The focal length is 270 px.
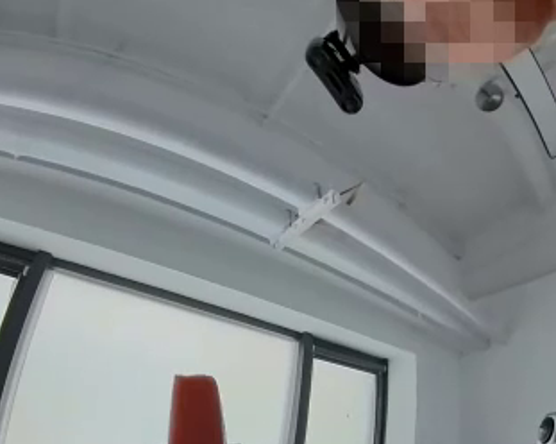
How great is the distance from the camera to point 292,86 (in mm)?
1805

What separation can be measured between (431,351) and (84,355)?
2.61 m

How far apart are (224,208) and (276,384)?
1132 mm

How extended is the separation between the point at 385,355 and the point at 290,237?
144.6 cm

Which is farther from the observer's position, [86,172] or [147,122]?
[86,172]

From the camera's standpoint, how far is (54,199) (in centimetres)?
96.9

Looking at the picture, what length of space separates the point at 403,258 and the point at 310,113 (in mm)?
1137

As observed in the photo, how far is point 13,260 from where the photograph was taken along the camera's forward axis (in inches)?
35.94

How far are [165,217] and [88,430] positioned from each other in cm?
111.2

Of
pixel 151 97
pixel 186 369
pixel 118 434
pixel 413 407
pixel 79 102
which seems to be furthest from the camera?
pixel 413 407

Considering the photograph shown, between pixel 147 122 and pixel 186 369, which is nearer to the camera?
pixel 147 122

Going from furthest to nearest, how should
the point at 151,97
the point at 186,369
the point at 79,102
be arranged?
the point at 151,97
the point at 186,369
the point at 79,102

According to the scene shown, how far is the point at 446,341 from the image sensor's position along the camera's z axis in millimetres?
2354

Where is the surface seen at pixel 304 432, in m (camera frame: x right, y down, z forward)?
(0.242, 1.239, 1.346)

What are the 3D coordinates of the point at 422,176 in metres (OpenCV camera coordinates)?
(1.167, -0.410, 2.284)

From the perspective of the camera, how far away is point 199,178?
41.97 inches

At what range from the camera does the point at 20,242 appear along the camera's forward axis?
3.073ft

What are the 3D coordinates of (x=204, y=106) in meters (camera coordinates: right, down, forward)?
(-0.420, -0.743, 1.711)

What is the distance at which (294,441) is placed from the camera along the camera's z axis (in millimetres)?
1281

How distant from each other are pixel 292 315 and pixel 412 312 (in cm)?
105.8

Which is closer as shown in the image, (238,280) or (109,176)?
(109,176)

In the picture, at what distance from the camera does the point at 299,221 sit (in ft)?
3.86

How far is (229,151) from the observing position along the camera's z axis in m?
0.95
